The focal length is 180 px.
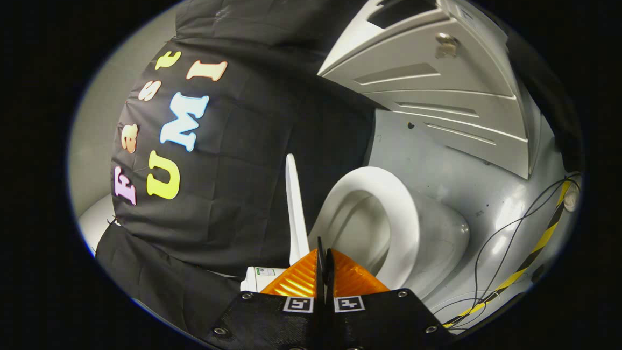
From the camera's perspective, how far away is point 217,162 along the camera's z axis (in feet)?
3.119

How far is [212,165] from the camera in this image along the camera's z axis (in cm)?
94.4

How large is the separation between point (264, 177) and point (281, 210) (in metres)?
0.261

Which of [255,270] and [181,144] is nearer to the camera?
[255,270]

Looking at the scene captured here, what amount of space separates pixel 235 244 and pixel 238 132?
825 mm

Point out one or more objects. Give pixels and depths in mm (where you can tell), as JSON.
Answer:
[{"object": "grey metal locker cabinet", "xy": [436, 77]}, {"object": "white ceramic toilet", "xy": [436, 233]}, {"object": "label", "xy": [260, 271], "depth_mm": 499}, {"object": "thin white plastic toilet lid", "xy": [296, 212]}, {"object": "oval white seat ring", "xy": [393, 217]}, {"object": "smooth pale grey floor", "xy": [463, 180], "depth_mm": 490}]

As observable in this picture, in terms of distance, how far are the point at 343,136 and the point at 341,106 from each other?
9.72 inches

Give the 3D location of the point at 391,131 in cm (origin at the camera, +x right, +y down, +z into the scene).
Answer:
(49.5, -31.7, 98.8)

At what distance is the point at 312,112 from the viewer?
41.78 inches

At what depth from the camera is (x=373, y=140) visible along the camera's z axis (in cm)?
115.4

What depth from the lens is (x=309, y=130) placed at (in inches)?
42.31

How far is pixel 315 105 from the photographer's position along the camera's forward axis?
1.060 metres

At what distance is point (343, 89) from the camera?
1.107m

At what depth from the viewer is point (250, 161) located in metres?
1.005

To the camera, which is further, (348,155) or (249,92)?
(348,155)

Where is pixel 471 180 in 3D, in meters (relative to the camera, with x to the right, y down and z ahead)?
(0.589, 0.021, 0.455)

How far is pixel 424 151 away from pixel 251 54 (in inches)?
48.36
